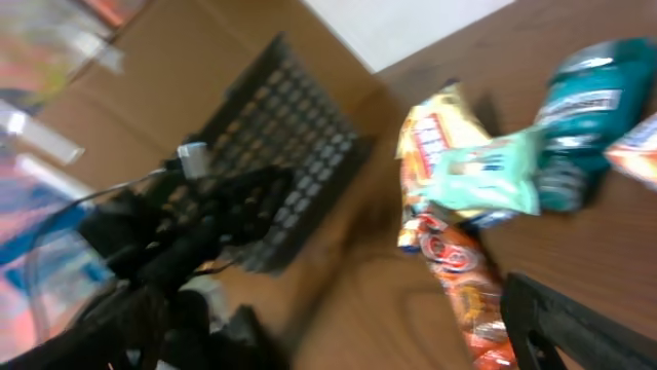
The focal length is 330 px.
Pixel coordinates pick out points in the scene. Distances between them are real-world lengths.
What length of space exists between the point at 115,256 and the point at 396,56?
850mm

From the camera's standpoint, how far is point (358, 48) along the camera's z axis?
40.63 inches

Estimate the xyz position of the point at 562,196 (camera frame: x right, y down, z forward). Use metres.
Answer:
(0.176, 0.010, 0.246)

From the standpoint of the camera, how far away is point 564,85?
0.292 m

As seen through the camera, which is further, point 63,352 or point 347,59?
point 347,59

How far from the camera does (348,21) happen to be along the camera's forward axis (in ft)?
3.140

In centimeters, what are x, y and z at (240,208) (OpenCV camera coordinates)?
(-9.0, 2.6, 35.5)

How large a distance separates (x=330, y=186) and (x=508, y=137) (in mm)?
384

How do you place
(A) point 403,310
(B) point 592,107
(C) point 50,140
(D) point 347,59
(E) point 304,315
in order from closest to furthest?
1. (B) point 592,107
2. (A) point 403,310
3. (E) point 304,315
4. (C) point 50,140
5. (D) point 347,59

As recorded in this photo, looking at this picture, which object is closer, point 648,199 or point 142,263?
point 648,199

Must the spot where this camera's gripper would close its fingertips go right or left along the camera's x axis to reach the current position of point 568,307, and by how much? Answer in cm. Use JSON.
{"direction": "right", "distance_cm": 5.1}

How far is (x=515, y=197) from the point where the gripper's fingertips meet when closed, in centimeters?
21.7

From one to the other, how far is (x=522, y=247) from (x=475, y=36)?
48.8cm

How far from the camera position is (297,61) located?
0.580 meters

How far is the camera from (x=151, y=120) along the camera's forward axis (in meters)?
0.874

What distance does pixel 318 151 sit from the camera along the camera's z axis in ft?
2.017

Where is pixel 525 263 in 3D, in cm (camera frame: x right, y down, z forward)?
(15.7, 6.3, 26.0)

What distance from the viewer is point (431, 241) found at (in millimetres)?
310

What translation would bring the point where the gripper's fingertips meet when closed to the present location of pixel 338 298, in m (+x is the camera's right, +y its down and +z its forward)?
(0.017, 0.114, 0.337)

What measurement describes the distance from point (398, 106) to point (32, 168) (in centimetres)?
87.5

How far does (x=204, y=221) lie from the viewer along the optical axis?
36.5 cm

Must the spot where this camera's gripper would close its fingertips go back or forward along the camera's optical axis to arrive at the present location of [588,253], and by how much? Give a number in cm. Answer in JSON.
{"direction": "forward", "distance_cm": 13.2}

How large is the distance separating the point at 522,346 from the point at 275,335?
473 mm

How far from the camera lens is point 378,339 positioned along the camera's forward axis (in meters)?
0.331

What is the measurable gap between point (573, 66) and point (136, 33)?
3.112ft

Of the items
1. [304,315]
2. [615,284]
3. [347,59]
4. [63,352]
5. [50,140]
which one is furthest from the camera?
[347,59]

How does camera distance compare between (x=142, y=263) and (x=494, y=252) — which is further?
(x=142, y=263)
